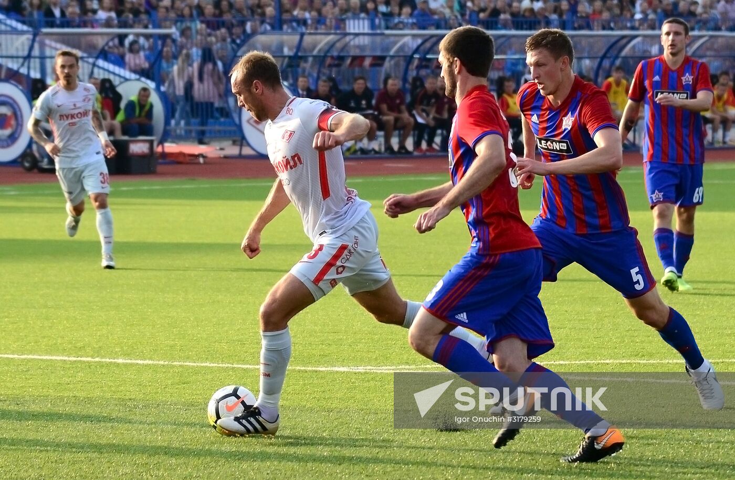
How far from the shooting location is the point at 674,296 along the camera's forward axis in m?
18.3

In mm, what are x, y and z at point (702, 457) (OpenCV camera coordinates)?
(1389, 901, 9602)

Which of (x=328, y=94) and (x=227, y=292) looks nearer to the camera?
(x=227, y=292)

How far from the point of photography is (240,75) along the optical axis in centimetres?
1066

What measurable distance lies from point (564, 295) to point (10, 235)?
411 inches

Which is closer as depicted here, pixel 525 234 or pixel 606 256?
pixel 525 234

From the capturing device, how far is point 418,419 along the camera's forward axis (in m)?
11.0

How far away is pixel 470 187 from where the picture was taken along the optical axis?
8898 mm

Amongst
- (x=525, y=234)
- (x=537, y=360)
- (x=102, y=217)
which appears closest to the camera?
(x=525, y=234)

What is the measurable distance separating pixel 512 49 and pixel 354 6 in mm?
7532

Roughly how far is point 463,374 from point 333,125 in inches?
62.1

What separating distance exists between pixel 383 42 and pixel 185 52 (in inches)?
180

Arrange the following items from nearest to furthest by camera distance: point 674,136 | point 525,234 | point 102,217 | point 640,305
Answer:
point 525,234
point 640,305
point 674,136
point 102,217

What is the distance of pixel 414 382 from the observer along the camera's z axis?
1254 centimetres

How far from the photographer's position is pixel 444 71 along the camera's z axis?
9.62 meters

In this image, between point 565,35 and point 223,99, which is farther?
point 223,99

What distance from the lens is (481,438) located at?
406 inches

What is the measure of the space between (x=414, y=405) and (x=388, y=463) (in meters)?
2.03

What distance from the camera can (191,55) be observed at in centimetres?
5259

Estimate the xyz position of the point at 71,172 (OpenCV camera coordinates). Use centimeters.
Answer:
(-297, -68, 2323)

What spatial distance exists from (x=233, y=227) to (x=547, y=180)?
1735cm

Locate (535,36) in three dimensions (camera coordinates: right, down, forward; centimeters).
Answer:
(79, -96, 1091)

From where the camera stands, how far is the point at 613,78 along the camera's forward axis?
53312mm
